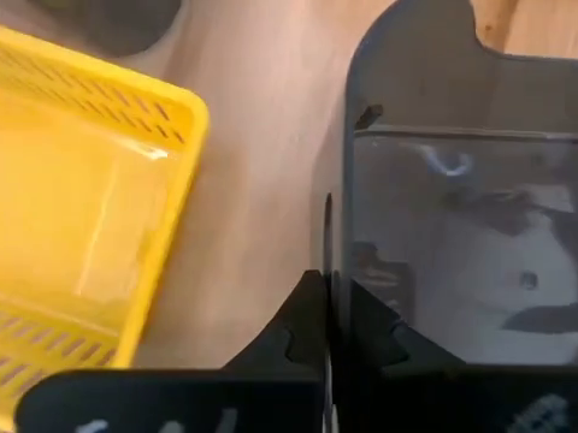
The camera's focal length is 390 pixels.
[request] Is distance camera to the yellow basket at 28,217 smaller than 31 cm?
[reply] Yes
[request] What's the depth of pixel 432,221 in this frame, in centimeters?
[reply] I'd estimate 18.1 cm.
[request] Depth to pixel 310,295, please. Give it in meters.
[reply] Roughly 0.087 m from the viewpoint.
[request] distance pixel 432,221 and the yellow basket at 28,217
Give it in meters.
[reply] I get 0.182 m.
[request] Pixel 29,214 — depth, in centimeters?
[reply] Roughly 17.1 cm from the viewpoint.
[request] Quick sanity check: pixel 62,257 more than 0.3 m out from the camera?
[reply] No
